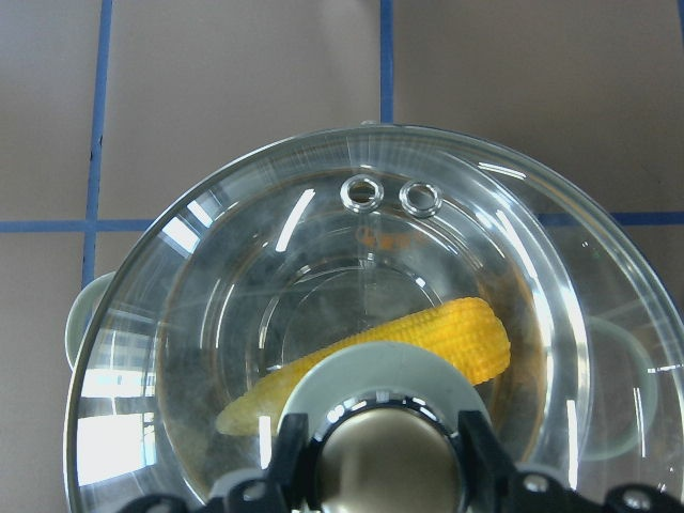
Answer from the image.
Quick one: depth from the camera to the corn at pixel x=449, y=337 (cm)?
23.8
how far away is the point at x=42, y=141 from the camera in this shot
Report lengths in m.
0.421
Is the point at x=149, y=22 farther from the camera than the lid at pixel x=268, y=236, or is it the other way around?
point at x=149, y=22
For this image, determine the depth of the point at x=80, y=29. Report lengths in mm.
430
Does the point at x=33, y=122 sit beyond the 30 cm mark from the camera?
yep
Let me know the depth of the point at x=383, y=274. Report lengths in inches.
10.8
